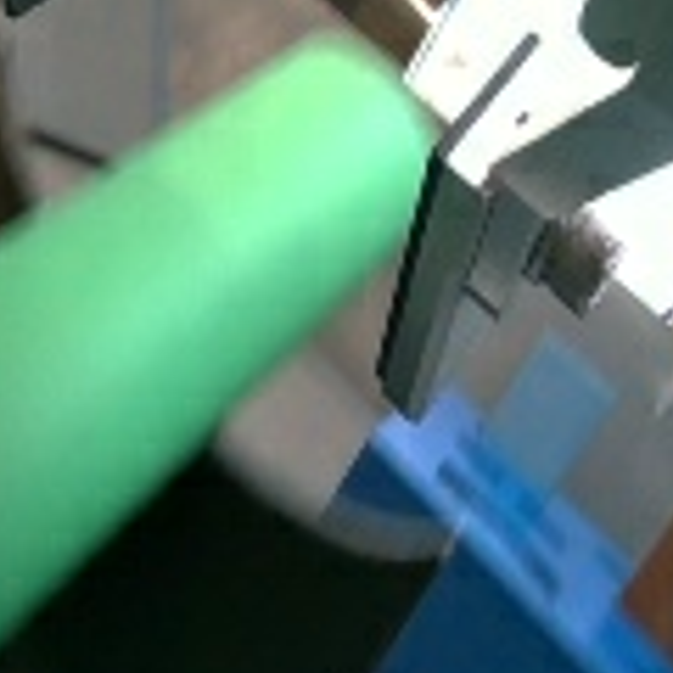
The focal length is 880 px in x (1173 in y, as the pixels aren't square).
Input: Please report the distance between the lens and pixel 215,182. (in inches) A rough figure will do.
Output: 6 inches
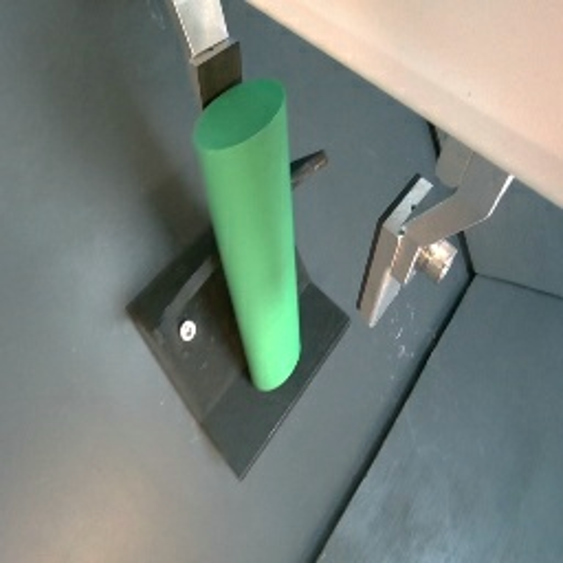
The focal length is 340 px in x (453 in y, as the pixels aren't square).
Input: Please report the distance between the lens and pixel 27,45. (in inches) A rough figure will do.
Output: 7 inches
